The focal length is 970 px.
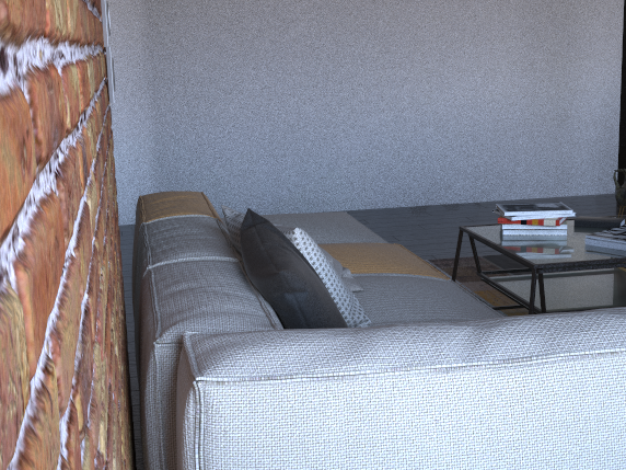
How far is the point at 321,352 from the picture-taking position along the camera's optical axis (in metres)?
1.72

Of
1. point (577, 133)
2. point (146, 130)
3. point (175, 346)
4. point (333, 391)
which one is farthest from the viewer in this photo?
point (577, 133)

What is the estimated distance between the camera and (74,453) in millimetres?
536

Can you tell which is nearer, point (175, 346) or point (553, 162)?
point (175, 346)

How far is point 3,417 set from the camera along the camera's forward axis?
28 cm

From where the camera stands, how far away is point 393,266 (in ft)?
11.5

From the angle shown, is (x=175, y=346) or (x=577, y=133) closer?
(x=175, y=346)

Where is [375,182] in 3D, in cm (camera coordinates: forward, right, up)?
(701, 45, 37)

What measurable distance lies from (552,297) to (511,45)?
3617 millimetres

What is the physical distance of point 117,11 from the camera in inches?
254

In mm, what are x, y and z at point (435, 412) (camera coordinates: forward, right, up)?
(1697, 210, -307)

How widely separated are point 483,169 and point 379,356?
18.3 ft

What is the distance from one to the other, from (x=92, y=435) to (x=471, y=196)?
6561 millimetres

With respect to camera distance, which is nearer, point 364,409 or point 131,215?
point 364,409

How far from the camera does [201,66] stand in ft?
21.7

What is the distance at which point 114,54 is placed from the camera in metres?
6.49

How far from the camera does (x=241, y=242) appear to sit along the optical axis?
8.21 ft

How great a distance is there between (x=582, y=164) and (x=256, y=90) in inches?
97.4

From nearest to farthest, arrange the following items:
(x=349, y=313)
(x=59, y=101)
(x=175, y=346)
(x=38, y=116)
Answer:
1. (x=38, y=116)
2. (x=59, y=101)
3. (x=175, y=346)
4. (x=349, y=313)

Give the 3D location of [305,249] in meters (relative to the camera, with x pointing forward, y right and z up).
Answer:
(2.53, -0.02, -0.04)

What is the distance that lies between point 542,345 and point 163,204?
6.53 ft

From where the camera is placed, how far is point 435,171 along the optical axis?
7077 millimetres

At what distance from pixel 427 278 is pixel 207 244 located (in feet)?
3.09
